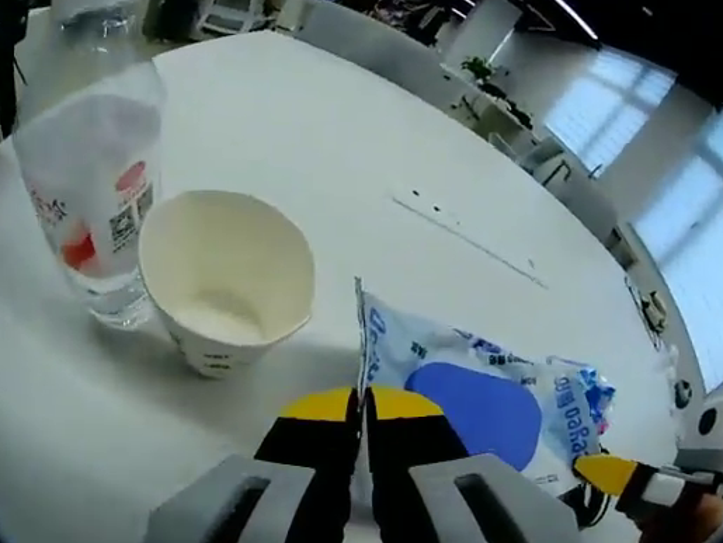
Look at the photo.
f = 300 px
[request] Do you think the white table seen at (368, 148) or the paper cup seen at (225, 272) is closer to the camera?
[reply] the paper cup
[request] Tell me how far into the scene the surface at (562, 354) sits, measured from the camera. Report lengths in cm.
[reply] 32.1 centimetres
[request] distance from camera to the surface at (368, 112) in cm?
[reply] 47.2 centimetres
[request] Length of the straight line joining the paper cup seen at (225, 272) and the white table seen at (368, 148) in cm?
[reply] 30.5 centimetres
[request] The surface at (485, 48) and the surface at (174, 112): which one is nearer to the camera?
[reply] the surface at (174, 112)
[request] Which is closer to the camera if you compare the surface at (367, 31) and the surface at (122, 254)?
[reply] the surface at (122, 254)
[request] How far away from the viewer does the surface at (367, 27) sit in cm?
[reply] 69.5 centimetres
